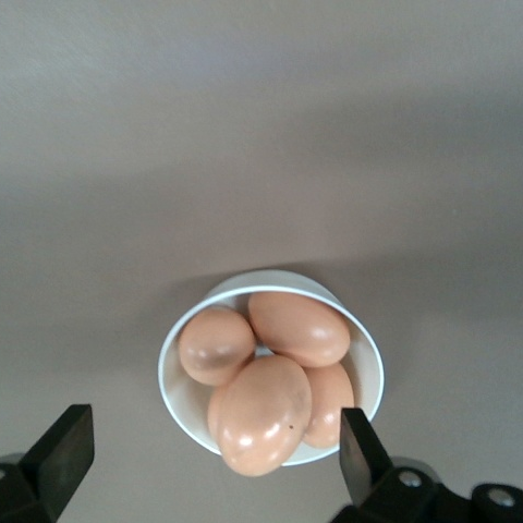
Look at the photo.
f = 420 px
In the camera on the hand, the brown egg at (x=302, y=329) is how much up or down from the gripper center line? Measure in cm. -> 1.9 up
Need the left-right offset of the bowl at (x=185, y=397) wrt the fingertips. Measure in cm. -> 2.5 to the left
Depth to the brown egg at (x=302, y=329), please. Measure in cm. Leave out the unit. -> 21.8
What's the horizontal offset of the brown egg at (x=302, y=329) from the tool tip in this view? Measure in cm. -> 4.0 to the right
Is the bowl still farther away than 4 centimeters along the line the tool tip is pointing? Write 1 for yes and 0 for no. -> 1
